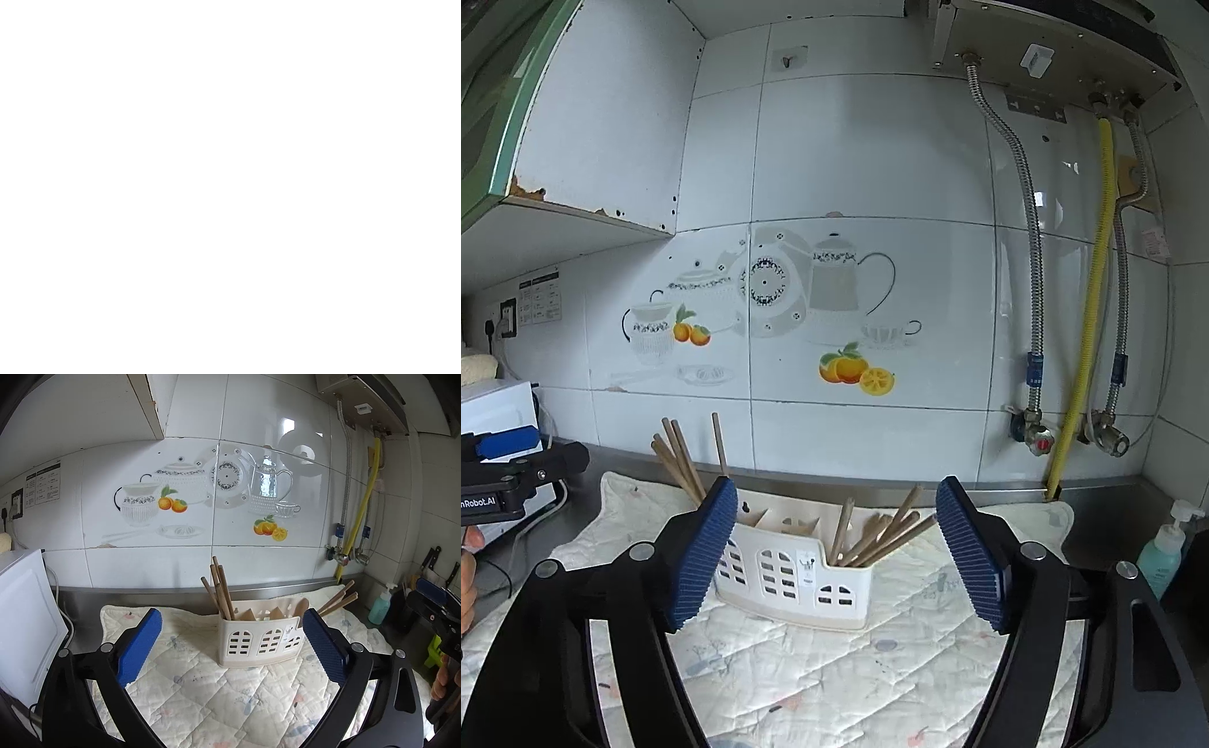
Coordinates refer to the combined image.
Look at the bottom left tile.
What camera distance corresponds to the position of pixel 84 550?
12.97 inches

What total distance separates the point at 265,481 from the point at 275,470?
0.04 m

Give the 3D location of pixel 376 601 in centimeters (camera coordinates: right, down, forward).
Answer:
(53.0, 15.3, 47.8)

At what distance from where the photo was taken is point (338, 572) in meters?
0.56

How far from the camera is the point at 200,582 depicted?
1.463 ft

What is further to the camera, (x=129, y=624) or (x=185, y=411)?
(x=129, y=624)

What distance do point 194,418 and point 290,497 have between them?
310 millimetres

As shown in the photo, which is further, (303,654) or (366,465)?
(366,465)

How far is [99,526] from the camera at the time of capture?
1.067 feet

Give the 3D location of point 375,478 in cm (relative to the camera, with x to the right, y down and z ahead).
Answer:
(44.0, -25.2, 37.0)

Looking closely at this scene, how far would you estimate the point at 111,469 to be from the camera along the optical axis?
0.949ft

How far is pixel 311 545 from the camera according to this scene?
19.65 inches

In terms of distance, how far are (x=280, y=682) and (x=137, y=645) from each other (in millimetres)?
344

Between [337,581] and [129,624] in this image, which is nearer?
[129,624]

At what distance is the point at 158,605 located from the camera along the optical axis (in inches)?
16.00

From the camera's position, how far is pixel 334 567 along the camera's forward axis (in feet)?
1.84

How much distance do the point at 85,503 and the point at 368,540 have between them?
0.95 metres
